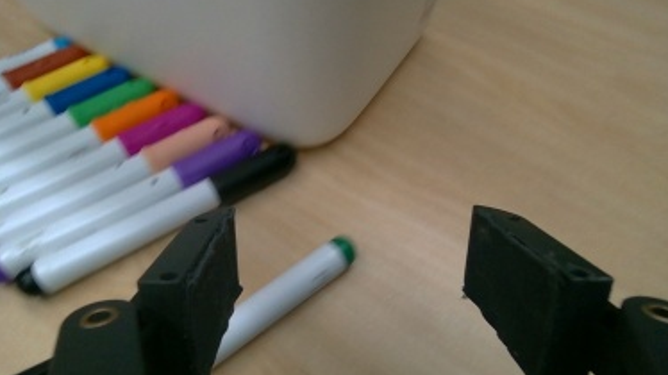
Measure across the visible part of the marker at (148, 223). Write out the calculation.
Actual size ≈ 13.5 cm
Endpoints: (19, 288), (294, 151)
Size in the image = √((294 - 19)² + (288 - 151)²) = 307 px
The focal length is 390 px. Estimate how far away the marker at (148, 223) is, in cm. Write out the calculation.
Distance = focal length × actual size / size in the image = 390 × 13.5 / 307 = 17.1 cm
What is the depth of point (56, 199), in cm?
18.0
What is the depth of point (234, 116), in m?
0.20
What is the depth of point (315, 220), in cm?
19.6
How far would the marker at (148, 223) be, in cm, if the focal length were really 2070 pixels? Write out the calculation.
Distance = focal length × actual size / size in the image = 2070 × 13.5 / 307 = 91.0 cm
